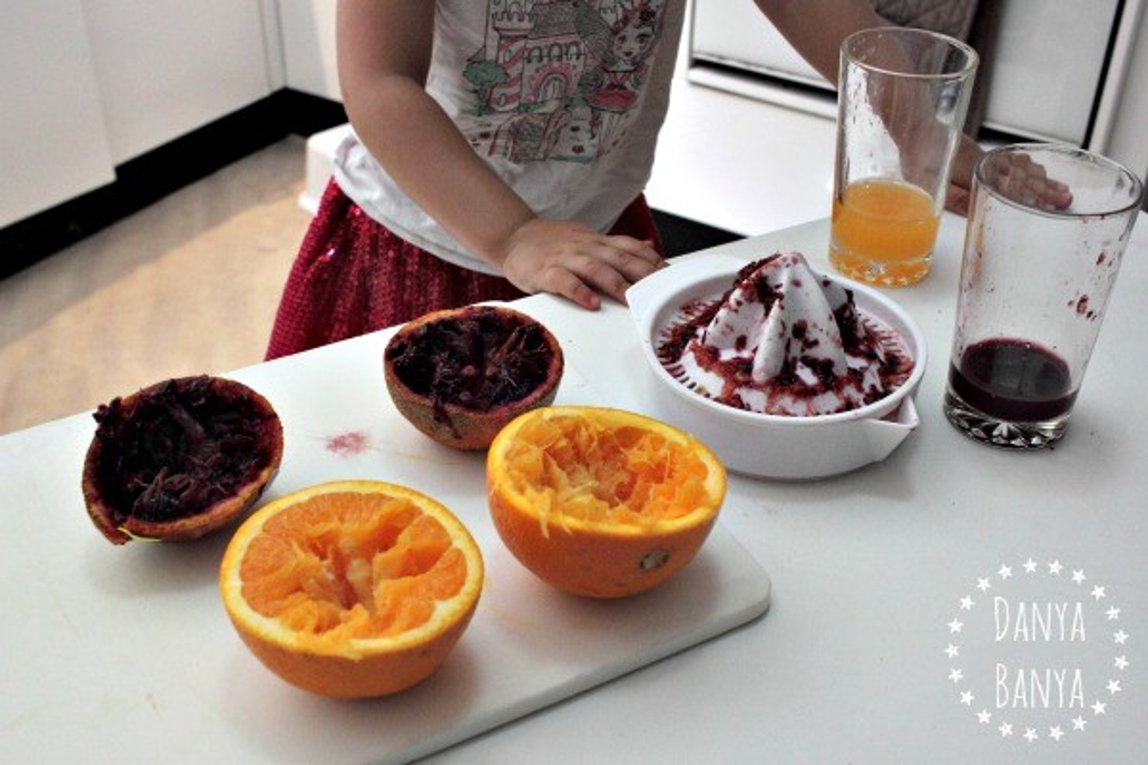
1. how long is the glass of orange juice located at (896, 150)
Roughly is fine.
11 centimeters
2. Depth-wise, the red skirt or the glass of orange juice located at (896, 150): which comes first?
the glass of orange juice
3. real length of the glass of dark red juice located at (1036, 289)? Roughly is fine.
12 centimeters
